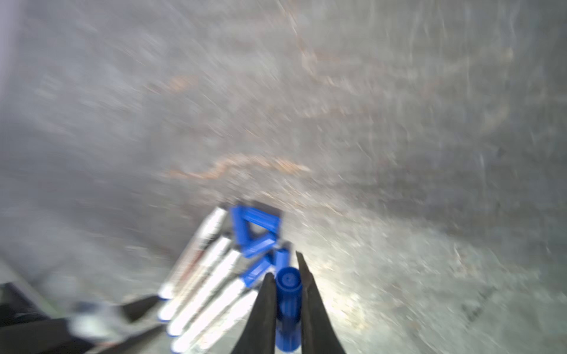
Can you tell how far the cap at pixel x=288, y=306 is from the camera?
0.079 m
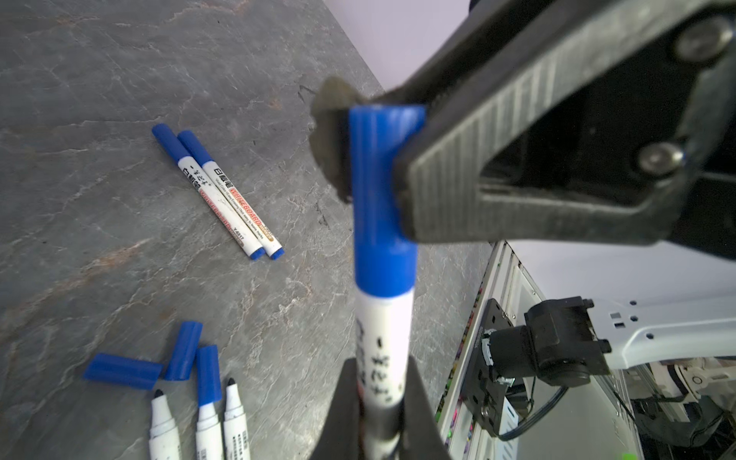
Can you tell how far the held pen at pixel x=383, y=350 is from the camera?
0.061 m
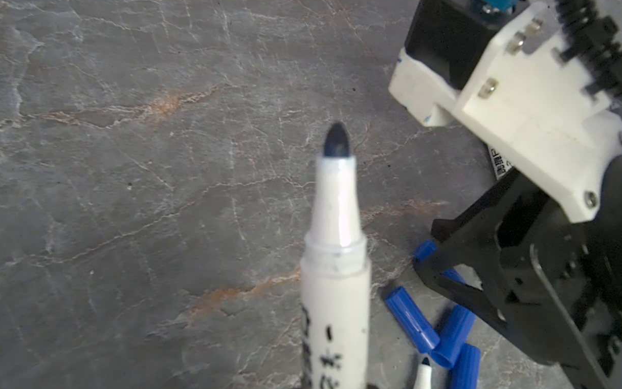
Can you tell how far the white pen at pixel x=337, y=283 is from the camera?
0.060 m
